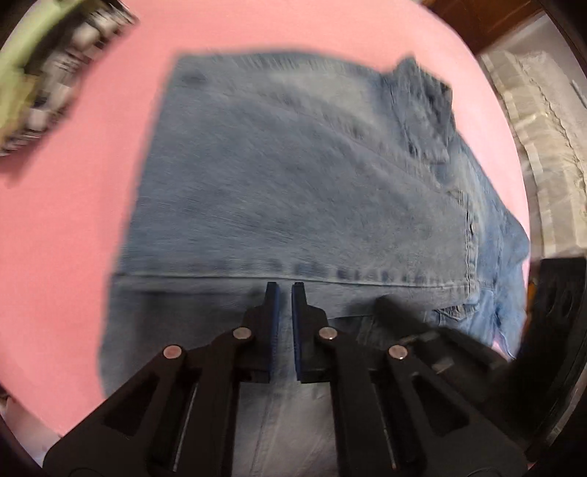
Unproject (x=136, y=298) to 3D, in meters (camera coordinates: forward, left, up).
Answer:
(0.113, 0.095, -0.040)

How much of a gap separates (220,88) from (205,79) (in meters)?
0.019

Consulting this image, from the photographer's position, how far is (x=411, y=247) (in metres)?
0.196

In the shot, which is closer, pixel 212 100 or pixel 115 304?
pixel 115 304

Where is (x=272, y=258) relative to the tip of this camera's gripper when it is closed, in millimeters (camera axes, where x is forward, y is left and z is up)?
(11, 11, 19)

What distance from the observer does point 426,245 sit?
0.205m

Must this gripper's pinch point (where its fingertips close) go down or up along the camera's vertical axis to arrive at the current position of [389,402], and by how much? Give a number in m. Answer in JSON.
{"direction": "down", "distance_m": 0.020}

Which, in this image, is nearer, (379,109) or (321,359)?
(321,359)

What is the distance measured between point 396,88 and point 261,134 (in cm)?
20.6

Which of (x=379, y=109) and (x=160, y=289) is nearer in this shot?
(x=160, y=289)

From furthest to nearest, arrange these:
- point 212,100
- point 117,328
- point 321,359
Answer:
1. point 212,100
2. point 117,328
3. point 321,359

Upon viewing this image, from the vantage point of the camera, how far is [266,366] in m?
0.068

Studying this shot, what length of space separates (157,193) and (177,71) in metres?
0.122

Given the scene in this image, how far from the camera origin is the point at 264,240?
0.143 m

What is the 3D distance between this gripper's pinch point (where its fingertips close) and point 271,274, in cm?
1.7

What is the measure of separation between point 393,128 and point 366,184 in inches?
3.49

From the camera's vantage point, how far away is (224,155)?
5.67 inches

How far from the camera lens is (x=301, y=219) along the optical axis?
0.155 meters

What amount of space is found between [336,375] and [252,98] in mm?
188

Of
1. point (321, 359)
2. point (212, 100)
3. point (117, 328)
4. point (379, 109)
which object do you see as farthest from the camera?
point (379, 109)

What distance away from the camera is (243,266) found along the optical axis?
0.442 feet

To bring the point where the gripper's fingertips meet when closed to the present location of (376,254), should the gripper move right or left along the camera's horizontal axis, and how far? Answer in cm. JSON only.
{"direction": "right", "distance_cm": 7.2}

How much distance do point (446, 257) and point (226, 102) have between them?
273 millimetres

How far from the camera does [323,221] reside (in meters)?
0.162

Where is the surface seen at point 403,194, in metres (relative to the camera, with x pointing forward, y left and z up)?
(0.196, -0.109, 0.038)

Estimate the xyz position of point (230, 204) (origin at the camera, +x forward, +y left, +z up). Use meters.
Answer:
(0.139, 0.037, 0.018)

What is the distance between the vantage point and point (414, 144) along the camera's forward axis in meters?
0.216
